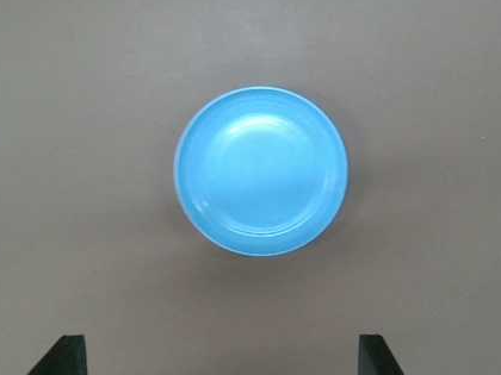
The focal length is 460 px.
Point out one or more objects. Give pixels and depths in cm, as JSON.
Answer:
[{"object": "blue plate", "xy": [261, 172], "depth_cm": 55.0}]

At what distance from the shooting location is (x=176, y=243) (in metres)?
0.573

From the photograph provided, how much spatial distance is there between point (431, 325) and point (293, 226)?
0.219 meters

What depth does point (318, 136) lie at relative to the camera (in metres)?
0.536

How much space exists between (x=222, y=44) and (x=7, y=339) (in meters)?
0.465

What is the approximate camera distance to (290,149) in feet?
1.784

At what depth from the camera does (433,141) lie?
1.780ft

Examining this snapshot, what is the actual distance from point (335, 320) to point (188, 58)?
36.7cm

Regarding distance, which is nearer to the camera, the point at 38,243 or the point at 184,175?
the point at 184,175

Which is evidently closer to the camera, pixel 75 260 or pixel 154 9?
pixel 154 9

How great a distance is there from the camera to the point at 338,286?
22.75 inches

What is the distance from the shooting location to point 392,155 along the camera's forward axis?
0.547 metres

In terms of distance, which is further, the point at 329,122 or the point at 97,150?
the point at 97,150

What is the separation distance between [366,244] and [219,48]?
0.294 meters

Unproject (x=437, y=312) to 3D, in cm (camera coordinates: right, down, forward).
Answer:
(23.4, 15.7, 58.1)

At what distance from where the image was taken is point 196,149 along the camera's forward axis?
21.25 inches

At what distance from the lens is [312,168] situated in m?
0.546

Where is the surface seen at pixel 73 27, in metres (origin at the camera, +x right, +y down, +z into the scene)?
(-0.205, -0.185, 0.528)
